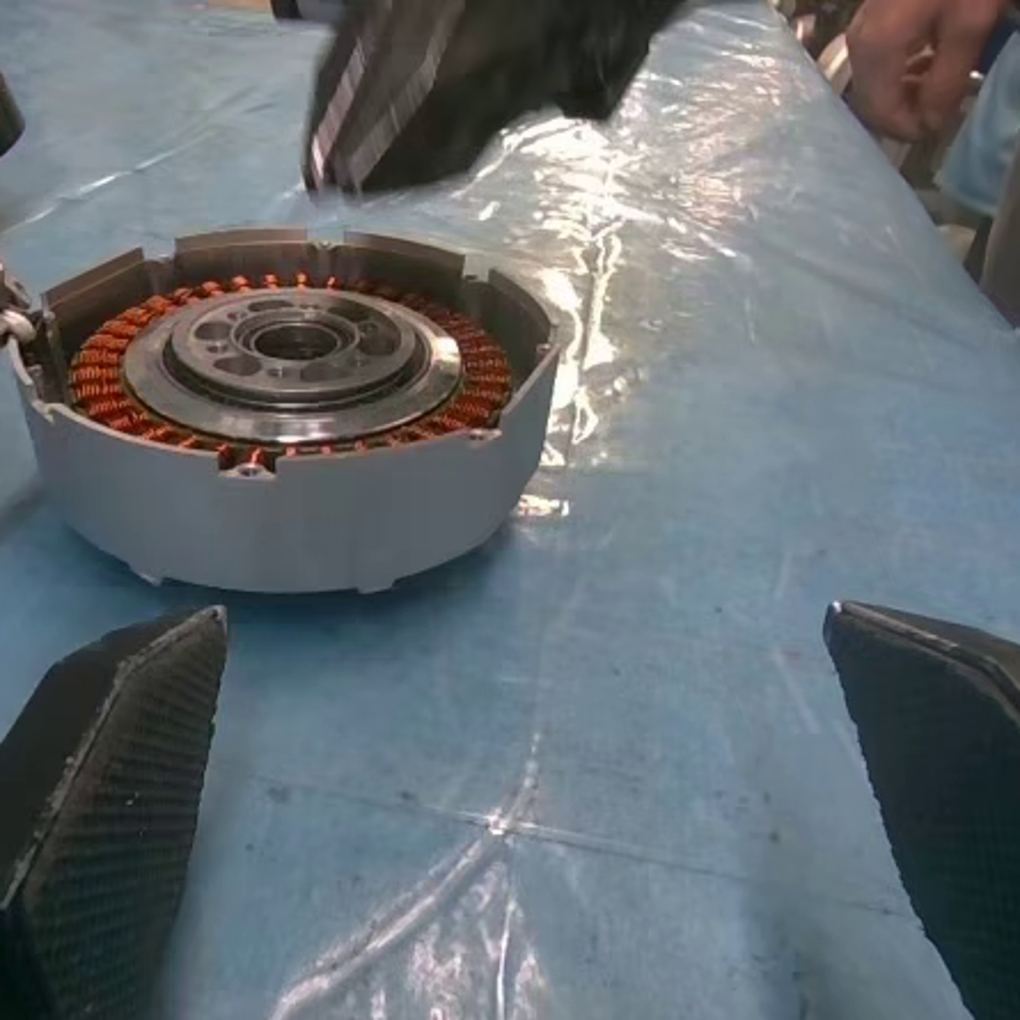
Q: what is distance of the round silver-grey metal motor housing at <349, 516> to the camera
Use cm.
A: about 12.7cm
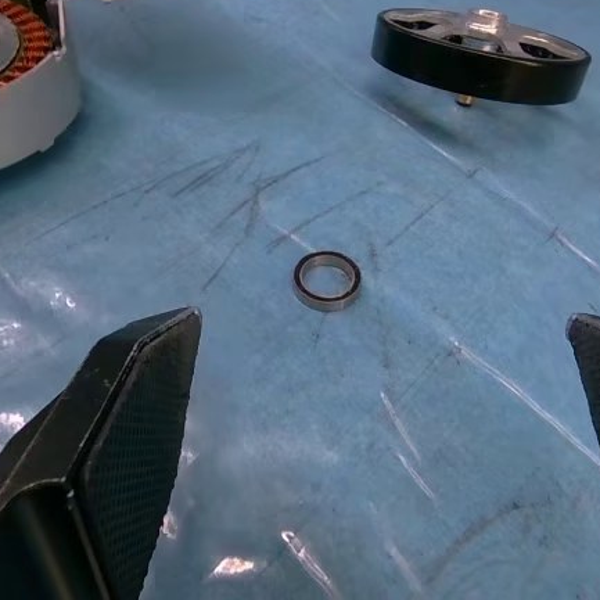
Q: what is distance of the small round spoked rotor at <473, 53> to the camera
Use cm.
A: about 18.7cm
